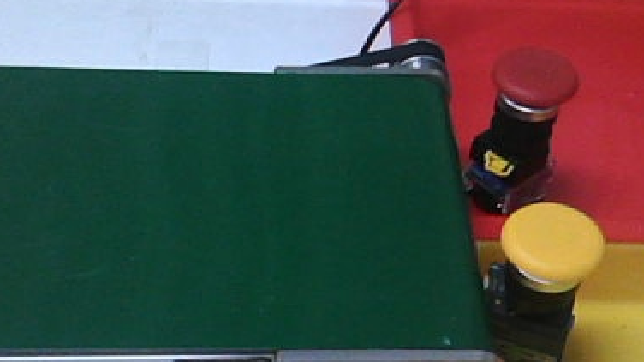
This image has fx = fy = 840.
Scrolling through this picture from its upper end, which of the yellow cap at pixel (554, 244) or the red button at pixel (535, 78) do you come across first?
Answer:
the red button
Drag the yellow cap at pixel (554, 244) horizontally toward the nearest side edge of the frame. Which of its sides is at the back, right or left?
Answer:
left
